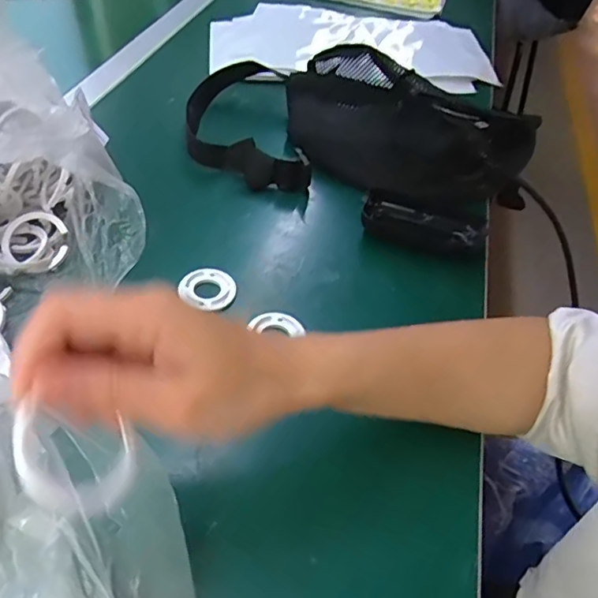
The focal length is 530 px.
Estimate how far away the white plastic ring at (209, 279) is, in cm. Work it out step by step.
Endpoints: (177, 289), (237, 289)
Real size ≈ 4.8 cm
Size in the image = 237 - 177 = 60 px
Distance = focal length · real size / size in the image = 530 · 4.8 / 60 = 42.4 cm
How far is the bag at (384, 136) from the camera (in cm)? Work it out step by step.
Endpoints: (197, 86), (525, 206)
Real size ≈ 35.9 cm
Size in the image = √((525 - 197)² + (206 - 86)²) = 349 px
Distance = focal length · real size / size in the image = 530 · 35.9 / 349 = 54.5 cm
